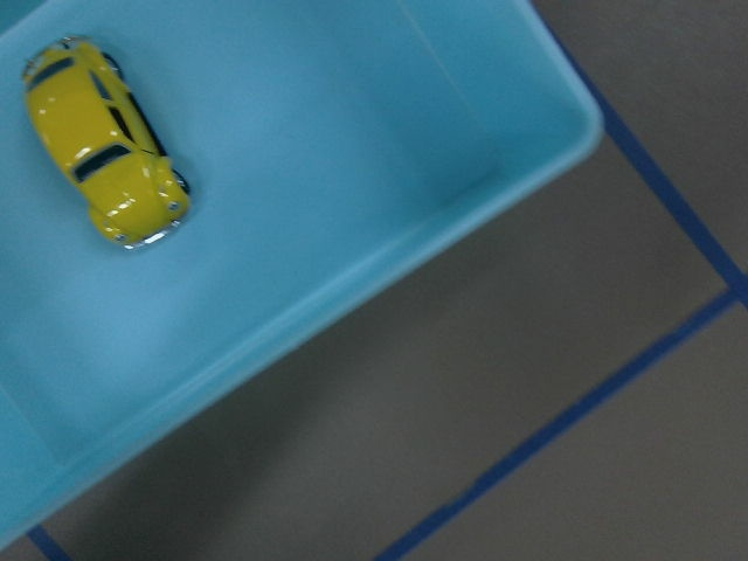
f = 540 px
Is the yellow beetle toy car at (97,134)'s width bigger than 2 cm?
A: No B: Yes
B
Before I go further, how long is the yellow beetle toy car at (97,134)?
A: 44 cm B: 23 cm C: 11 cm
C
How far does the camera sit from the yellow beetle toy car at (97,134)?
A: 27 cm B: 15 cm C: 8 cm D: 5 cm
A
